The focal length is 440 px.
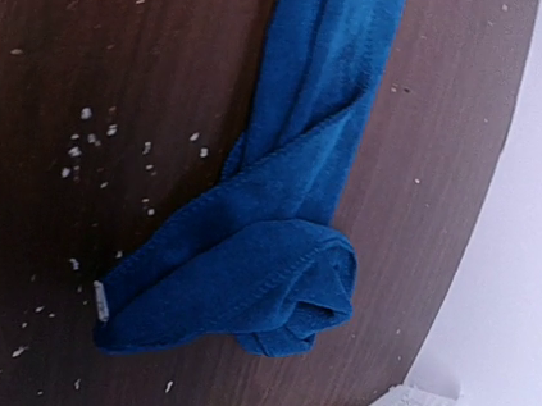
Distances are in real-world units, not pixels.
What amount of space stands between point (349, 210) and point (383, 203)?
50mm

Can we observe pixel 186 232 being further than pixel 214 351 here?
No

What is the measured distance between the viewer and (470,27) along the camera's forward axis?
1.189 feet

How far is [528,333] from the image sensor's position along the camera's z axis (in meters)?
0.544

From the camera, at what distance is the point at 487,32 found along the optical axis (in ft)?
1.300

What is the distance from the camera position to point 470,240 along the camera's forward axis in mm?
610

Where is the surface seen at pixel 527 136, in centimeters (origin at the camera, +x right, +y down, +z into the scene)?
(37.6, -10.4, 56.1)

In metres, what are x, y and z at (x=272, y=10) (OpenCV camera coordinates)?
(0.002, -0.091, 0.193)

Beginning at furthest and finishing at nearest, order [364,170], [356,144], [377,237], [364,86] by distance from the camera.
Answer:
1. [377,237]
2. [364,170]
3. [356,144]
4. [364,86]

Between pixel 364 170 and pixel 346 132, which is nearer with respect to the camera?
pixel 346 132

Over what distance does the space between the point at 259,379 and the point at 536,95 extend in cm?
55.4

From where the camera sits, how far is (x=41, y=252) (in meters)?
0.153

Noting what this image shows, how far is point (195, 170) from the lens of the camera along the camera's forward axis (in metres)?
0.196

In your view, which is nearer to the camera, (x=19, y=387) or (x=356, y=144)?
(x=19, y=387)

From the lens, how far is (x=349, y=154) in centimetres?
26.5

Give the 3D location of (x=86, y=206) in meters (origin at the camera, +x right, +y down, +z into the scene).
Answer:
(-0.073, 0.001, 0.161)

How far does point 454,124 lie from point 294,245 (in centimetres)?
27.4

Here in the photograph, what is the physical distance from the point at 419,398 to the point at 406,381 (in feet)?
0.310

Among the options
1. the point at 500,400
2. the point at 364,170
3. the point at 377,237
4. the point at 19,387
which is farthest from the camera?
the point at 500,400

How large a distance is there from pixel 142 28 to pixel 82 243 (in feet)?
0.293

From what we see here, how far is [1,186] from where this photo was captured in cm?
13.3

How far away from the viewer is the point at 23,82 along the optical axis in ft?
0.415

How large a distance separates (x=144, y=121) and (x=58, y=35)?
51mm
